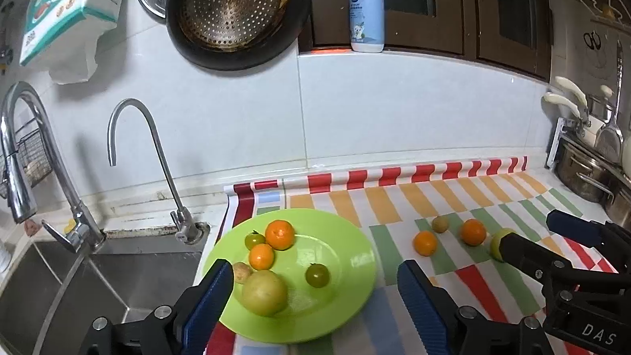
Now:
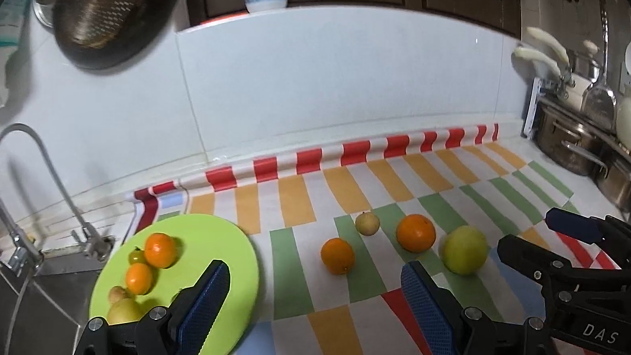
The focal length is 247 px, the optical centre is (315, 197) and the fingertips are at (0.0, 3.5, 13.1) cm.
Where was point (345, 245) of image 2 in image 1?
[431, 235]
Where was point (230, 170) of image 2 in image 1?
[330, 176]
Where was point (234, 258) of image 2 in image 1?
[349, 243]
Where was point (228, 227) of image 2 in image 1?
[341, 220]
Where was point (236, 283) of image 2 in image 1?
[354, 264]
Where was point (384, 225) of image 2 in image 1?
[450, 227]
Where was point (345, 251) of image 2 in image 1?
[432, 240]
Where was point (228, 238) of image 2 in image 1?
[342, 228]
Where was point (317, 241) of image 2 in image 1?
[406, 234]
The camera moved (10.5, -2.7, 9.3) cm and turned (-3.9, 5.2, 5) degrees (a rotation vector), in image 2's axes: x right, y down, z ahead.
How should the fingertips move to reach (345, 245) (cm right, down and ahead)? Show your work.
In image 1: (431, 235)
Lens distortion: too large to triangulate
Depth ≈ 23.1 cm
Right of the camera = (x − centre x) × depth / focal length = (345 − 315) × 23.1 / 247 = 2.8 cm
Down from the camera = (y − centre y) × depth / focal length = (245 − 197) × 23.1 / 247 = 4.5 cm
From the fingertips = (right, down, depth) − fingertips = (2.8, 4.5, 23.1) − (0.0, 3.5, 13.1) = (2.8, 1.0, 10.0) cm
If I closed now, would that point be between the fingertips? no
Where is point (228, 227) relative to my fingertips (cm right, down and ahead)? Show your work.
In image 1: (341, 220)
Lens distortion: small
Corrected for the turn = (341, 220) rotated by (3.9, -5.2, -5) degrees = (320, 202)
Disparity in x = 320 − 228 = 92 px
Pixels from centre = 320 − 315 = 5 px
Depth = (focal length × move right − pixels from centre × move ahead) / disparity = (247 × 10.5 − 5 × 9.3) / 92 = (2593.5 − 46.5) / 92 = 2547 / 92 = 27.7 cm
Right of the camera ≈ -10.2 cm
Down from the camera ≈ 3.6 cm
From the fingertips = (right, down, depth) − fingertips = (-10.2, 3.6, 27.7) − (0.0, 3.5, 13.1) = (-10.2, 0.1, 14.6) cm
If I closed now, would that point be between the fingertips? no
